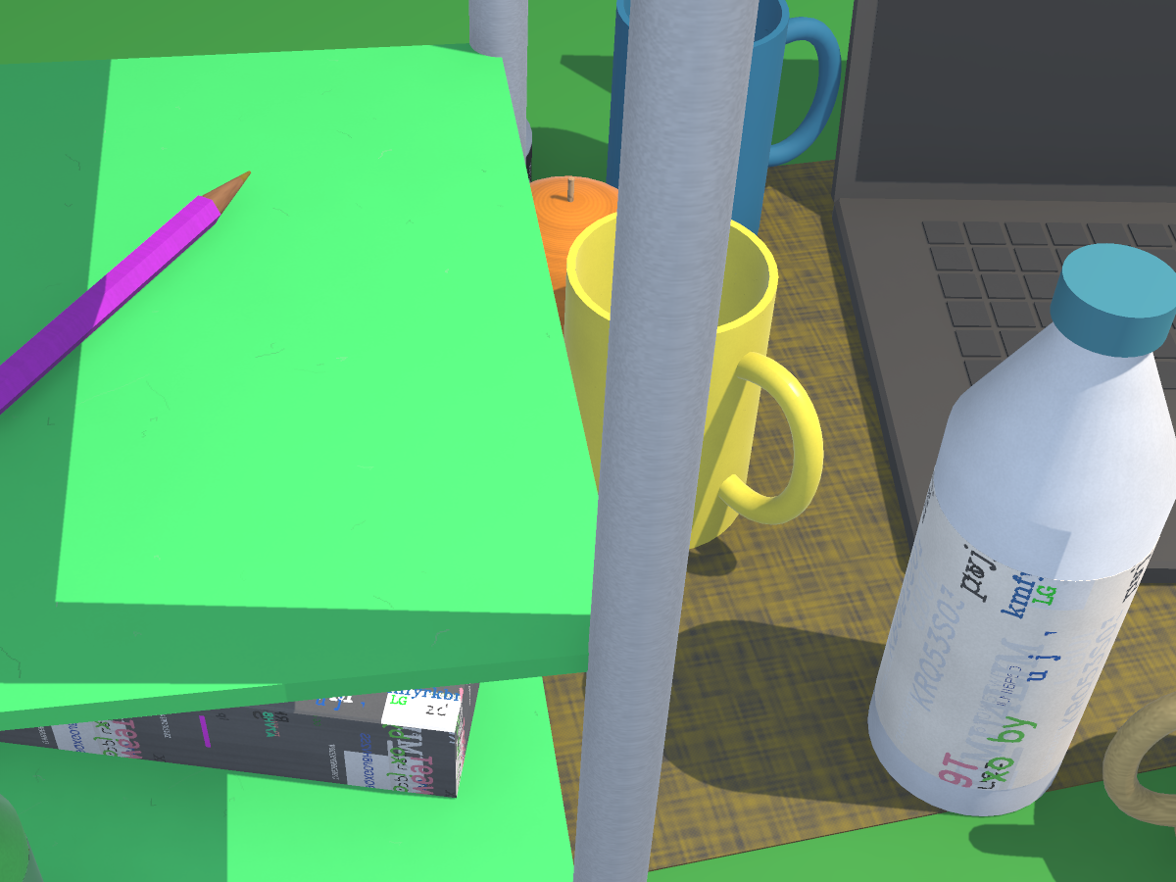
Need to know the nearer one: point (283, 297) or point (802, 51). The nearer one is point (283, 297).
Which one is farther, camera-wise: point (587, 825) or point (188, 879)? Probably point (188, 879).
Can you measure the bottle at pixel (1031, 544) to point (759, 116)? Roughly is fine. It's about 30 cm.
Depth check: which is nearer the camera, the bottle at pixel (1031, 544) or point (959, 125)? Should be the bottle at pixel (1031, 544).
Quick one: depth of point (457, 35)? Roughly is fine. Close to 85 cm.
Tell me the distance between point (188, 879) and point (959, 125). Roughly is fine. approx 46 cm
